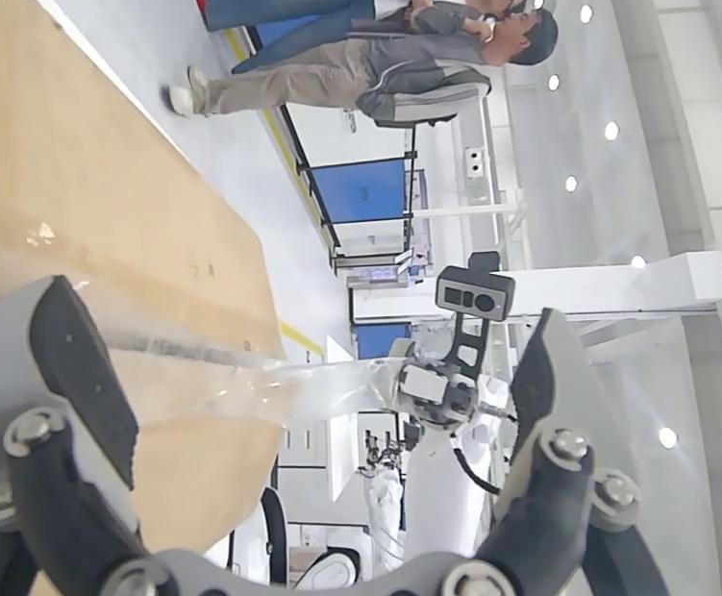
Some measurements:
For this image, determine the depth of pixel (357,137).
381 centimeters.

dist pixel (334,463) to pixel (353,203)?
357 centimeters.

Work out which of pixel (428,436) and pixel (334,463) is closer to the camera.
Pixel (428,436).

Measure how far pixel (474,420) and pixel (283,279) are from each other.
322 centimeters.

